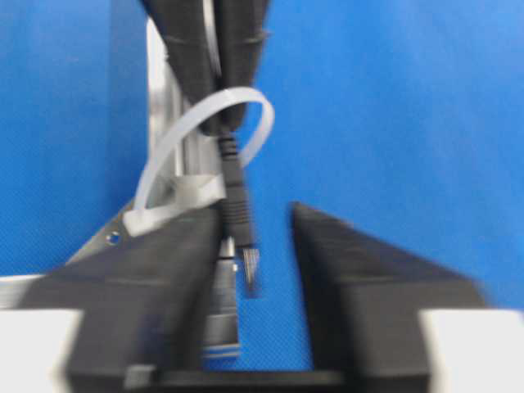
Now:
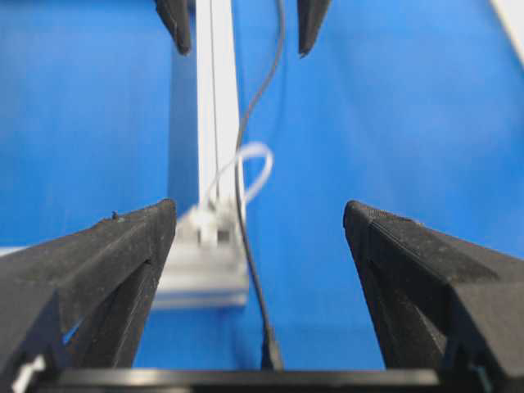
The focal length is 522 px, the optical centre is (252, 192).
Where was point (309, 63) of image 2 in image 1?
out of view
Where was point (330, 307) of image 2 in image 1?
hidden
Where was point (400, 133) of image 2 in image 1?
[492, 25]
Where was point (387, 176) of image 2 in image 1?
[474, 103]
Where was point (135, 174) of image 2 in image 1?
[53, 120]
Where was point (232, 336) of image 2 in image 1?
out of view
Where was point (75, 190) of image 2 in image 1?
out of view
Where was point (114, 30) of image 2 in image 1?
out of view
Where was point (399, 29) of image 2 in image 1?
out of view
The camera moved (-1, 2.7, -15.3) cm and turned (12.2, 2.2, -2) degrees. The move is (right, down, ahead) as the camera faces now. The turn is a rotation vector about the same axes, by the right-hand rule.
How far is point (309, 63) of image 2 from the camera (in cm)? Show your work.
Same point in image 1: out of view, so can't triangulate
Estimated depth ≈ 46.8 cm
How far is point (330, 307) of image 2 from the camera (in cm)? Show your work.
Same point in image 1: hidden, so can't triangulate
Estimated depth ≈ 33.0 cm
